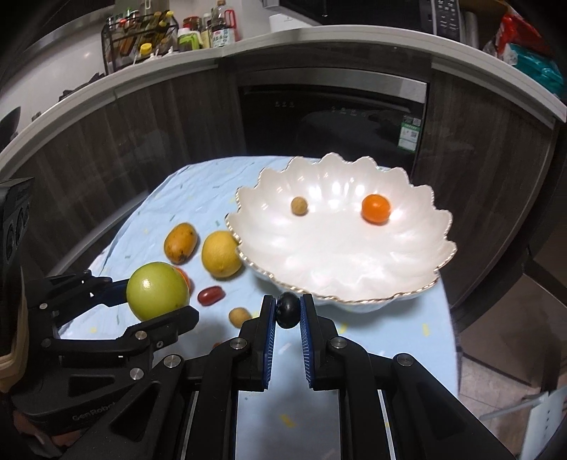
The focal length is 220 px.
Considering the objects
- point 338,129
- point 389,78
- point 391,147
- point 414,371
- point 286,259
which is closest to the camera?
point 414,371

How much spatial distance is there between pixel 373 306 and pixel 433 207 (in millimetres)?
191

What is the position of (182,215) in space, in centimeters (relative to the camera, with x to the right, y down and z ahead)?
(-19.1, -5.1, 36.6)

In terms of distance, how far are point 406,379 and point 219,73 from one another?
33.12 inches

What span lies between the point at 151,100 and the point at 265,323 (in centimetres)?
67.6

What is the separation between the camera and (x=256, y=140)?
72.3 centimetres

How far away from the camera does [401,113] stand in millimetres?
378

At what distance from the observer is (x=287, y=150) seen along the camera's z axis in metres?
0.67

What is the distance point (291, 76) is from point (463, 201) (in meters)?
0.56

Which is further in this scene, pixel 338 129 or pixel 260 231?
pixel 338 129

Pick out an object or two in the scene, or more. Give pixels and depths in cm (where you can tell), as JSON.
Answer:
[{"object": "white scalloped bowl", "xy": [418, 283]}, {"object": "small dark grape", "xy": [288, 310], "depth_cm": 10.7}, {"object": "red date", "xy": [211, 295], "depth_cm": 23.8}, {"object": "tan longan", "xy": [240, 316]}]

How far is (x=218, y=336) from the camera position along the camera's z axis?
0.21 meters

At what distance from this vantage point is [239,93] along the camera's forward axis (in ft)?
2.00

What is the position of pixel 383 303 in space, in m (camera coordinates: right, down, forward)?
(0.077, 0.047, 0.156)

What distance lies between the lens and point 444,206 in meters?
0.44

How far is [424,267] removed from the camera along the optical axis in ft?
0.70

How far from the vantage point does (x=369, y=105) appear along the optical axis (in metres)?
0.41

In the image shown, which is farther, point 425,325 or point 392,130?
point 392,130
